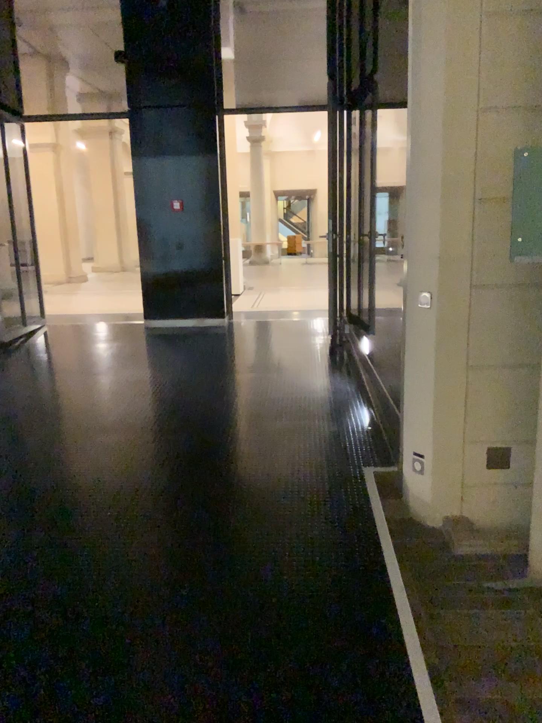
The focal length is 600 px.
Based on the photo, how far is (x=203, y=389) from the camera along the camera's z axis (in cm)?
493

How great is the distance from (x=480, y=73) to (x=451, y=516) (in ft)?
7.09

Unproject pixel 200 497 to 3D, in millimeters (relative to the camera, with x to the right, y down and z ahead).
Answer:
(-385, 739, 3240)

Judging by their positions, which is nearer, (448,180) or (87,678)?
(87,678)

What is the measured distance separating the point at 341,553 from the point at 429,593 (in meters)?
0.40

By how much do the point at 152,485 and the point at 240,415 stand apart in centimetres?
113

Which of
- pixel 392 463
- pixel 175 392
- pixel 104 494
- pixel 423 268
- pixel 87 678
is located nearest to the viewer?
pixel 87 678

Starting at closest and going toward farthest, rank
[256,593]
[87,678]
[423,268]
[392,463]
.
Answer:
[87,678] < [256,593] < [423,268] < [392,463]

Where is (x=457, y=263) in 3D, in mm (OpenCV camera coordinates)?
(890, -465, 2902)

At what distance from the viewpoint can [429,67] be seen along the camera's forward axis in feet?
9.21

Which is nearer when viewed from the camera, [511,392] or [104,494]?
[511,392]

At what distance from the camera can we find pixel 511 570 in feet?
8.91

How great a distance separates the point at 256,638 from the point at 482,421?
63.0 inches

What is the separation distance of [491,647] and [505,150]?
2133 mm

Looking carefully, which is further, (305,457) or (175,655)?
(305,457)

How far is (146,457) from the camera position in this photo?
3.72m

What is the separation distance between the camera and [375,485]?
11.0 feet

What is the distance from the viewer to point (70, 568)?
2.63 m

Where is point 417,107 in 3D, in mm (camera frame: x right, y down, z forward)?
(695, -1201, 2879)

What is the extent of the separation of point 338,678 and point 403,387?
1681mm

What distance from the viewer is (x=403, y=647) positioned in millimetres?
2125

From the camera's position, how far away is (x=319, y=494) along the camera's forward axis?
3242mm

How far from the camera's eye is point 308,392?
477cm
